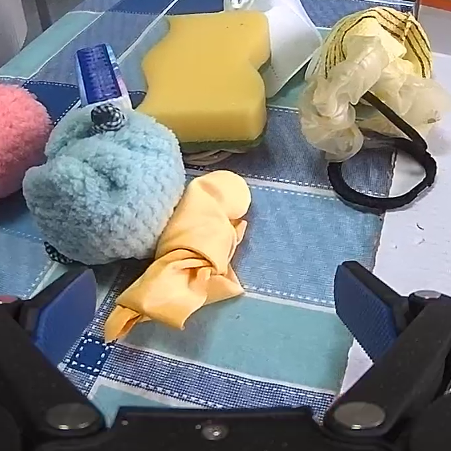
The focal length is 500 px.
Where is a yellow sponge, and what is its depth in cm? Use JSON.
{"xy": [202, 73], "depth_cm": 27.4}
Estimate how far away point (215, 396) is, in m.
0.180
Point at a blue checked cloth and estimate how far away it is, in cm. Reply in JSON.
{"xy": [276, 345], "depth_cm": 19.6}
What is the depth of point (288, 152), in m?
0.296
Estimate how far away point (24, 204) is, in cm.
27.2
